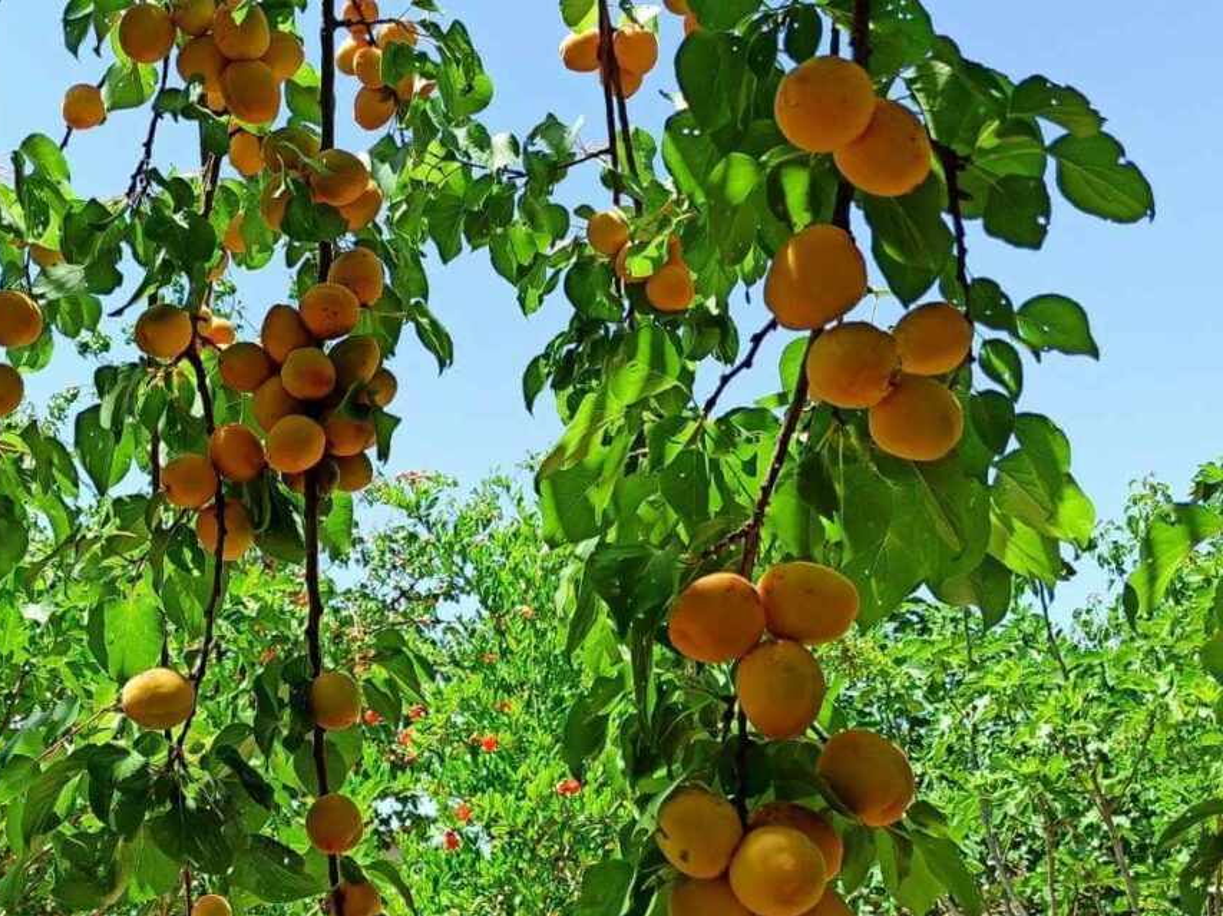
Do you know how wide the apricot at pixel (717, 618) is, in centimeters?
4.7 centimetres

